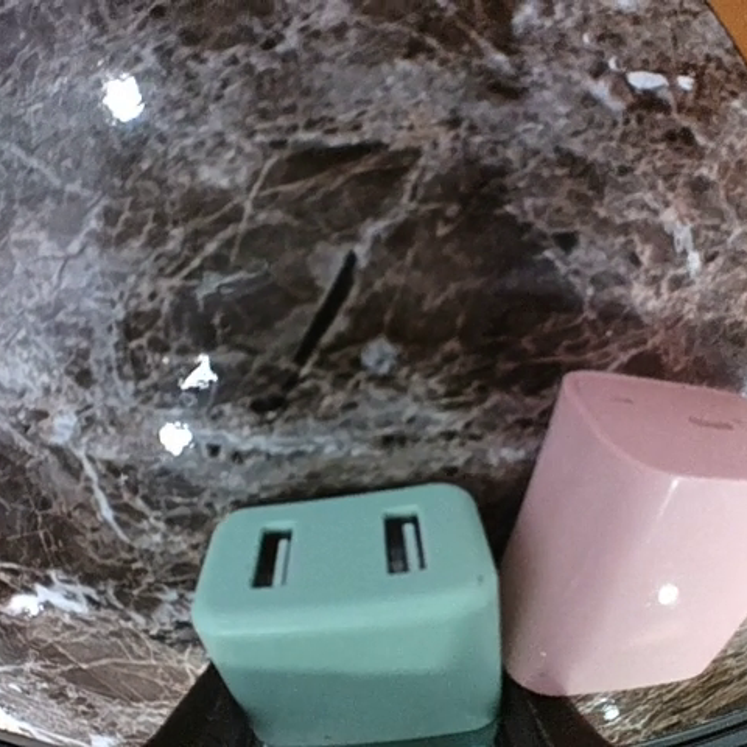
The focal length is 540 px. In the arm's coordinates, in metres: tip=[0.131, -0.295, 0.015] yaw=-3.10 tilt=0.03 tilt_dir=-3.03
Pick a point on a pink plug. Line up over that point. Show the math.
Pink plug: pixel (674, 494)
Spot straight below the gripper: (376, 636)
Error right in the image ≈ 0.032 m
Error up in the image ≈ 0.053 m
Image right, in the arm's axes = (cos(yaw), sin(yaw)) = (cos(-3.10), sin(-3.10)) = (-0.999, -0.042)
Image up, in the arm's axes = (-sin(yaw), cos(yaw)) = (0.042, -0.999)
Move = error right × image right + error up × image up = 0.032 × (-0.999, -0.042) + 0.053 × (0.042, -0.999) = (-0.030, -0.054) m
Target = tip + move = (0.131, -0.295) + (-0.030, -0.054) = (0.101, -0.349) m
Length of the move = √((-0.030)² + (-0.054)²) = 0.062 m
Already lined up (within 0.02 m)? 0.062 ≥ 0.02, so no
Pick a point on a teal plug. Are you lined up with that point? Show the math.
Teal plug: pixel (344, 613)
Spot straight below the gripper: (376, 636)
Error right in the image ≈ -0.004 m
Error up in the image ≈ 0.036 m
Image right, in the arm's axes = (cos(yaw), sin(yaw)) = (cos(-3.10), sin(-3.10)) = (-0.999, -0.042)
Image up, in the arm's axes = (-sin(yaw), cos(yaw)) = (0.042, -0.999)
Move = error right × image right + error up × image up = -0.004 × (-0.999, -0.042) + 0.036 × (0.042, -0.999) = (0.006, -0.036) m
Target = tip + move = (0.131, -0.295) + (0.006, -0.036) = (0.137, -0.331) m
Length of the move = √(0.006² + (-0.036)²) = 0.036 m
Lined up (within 0.02 m)? 0.036 ≥ 0.02, so no
